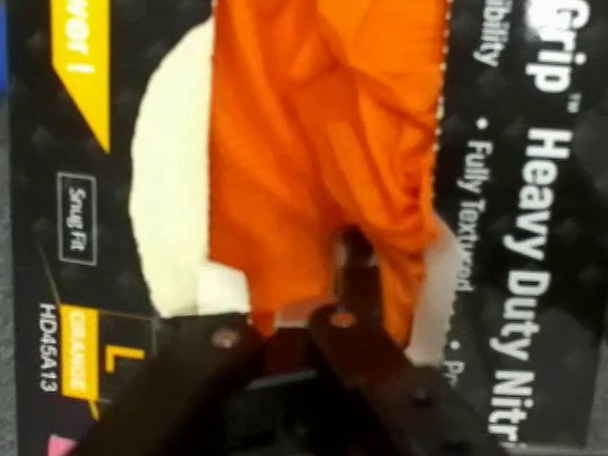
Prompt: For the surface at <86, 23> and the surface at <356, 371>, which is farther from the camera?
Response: The surface at <86, 23>

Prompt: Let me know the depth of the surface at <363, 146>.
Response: 142 millimetres

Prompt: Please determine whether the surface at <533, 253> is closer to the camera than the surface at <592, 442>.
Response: Yep

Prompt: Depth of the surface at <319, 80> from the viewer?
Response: 143 millimetres

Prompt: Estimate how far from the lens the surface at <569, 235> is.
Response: 147 millimetres

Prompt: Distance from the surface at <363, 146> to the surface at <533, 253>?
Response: 41 millimetres

